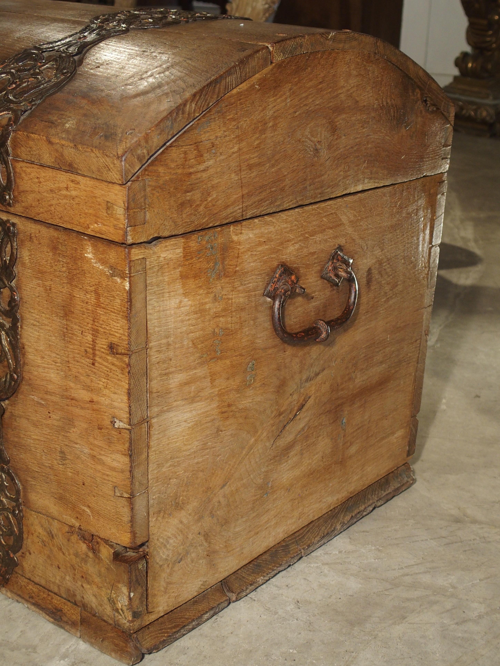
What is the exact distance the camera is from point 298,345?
131 centimetres

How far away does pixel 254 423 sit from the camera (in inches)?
51.0

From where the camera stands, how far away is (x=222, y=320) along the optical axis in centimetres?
118

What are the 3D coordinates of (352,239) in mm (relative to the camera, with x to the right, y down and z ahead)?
(168, -154, 1381)

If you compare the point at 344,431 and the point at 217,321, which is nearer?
the point at 217,321

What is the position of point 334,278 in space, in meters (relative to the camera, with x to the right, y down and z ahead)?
(0.14, -0.09, 1.35)

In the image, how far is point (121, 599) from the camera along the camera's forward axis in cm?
120

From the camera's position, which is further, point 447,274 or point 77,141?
point 447,274

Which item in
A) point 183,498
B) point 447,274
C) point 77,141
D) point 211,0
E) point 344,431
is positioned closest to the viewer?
point 77,141

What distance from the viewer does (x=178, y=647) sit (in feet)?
4.15

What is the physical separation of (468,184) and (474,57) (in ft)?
5.35

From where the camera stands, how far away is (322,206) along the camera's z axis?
130 cm

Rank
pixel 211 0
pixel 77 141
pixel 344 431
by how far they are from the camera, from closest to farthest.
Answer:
pixel 77 141
pixel 344 431
pixel 211 0

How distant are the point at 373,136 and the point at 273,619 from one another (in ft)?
2.57

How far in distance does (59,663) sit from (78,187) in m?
0.69

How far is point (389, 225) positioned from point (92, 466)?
2.15 ft

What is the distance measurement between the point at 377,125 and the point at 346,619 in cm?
79

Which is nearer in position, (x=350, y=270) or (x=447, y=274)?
(x=350, y=270)

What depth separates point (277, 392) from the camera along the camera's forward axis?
1323mm

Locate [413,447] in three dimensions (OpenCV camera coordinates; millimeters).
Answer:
(332, 234, 1718)

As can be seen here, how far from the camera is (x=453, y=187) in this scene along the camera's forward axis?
394 cm

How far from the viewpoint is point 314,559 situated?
1493mm

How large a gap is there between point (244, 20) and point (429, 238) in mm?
511
